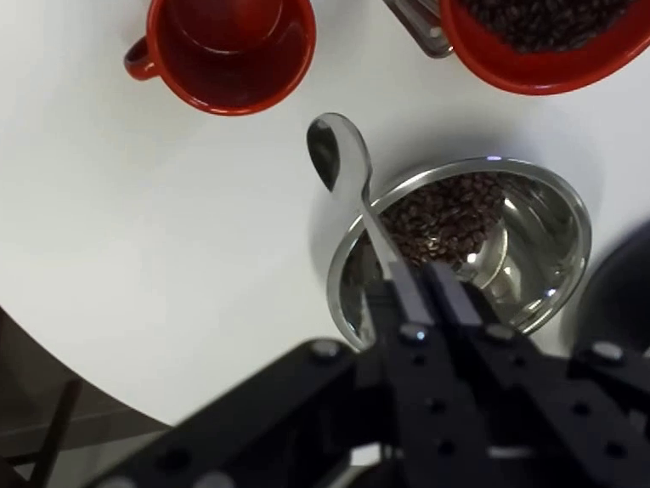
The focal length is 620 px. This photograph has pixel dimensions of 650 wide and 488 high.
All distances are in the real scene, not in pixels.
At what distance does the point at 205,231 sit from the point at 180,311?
88 millimetres

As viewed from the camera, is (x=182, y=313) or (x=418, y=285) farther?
(x=182, y=313)

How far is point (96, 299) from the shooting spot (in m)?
0.522

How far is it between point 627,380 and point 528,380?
2.1cm

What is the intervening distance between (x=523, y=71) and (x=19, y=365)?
145.1 centimetres

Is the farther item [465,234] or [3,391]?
[3,391]

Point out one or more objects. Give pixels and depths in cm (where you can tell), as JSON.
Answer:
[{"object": "steel bowl", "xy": [539, 259], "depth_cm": 49.6}, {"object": "spoon", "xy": [356, 176]}]

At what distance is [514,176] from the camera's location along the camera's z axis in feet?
1.513

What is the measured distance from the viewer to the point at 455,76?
45.3 centimetres

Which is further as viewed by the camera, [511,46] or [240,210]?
[240,210]

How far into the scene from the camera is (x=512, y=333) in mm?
132

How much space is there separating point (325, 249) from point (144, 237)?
0.148 metres

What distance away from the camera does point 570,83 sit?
410mm

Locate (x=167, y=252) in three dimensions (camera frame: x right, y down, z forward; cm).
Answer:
(-12.9, 0.7, 50.6)

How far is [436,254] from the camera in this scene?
540 mm

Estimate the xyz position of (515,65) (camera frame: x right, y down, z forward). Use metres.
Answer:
(0.127, -0.119, 0.420)

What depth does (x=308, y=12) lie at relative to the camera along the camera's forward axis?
0.330 meters

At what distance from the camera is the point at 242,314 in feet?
1.825
